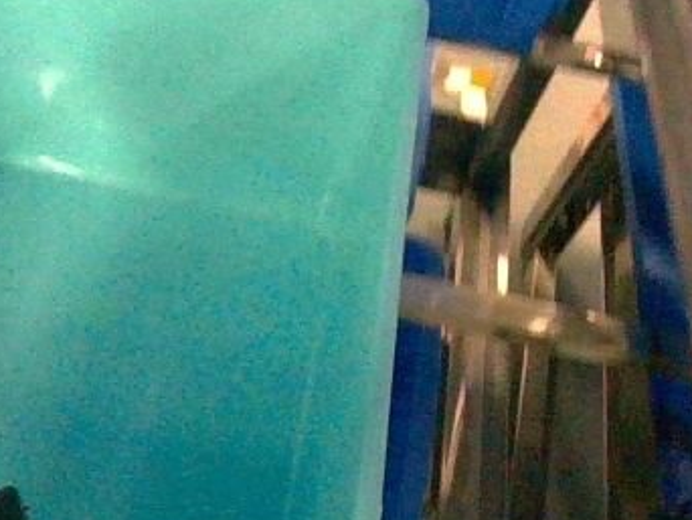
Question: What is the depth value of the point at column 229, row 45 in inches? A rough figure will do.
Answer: 10

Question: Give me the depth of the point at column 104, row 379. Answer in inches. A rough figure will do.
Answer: 9

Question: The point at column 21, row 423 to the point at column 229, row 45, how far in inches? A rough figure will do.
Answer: 5

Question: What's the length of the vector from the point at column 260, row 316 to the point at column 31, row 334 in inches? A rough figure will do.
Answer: 3

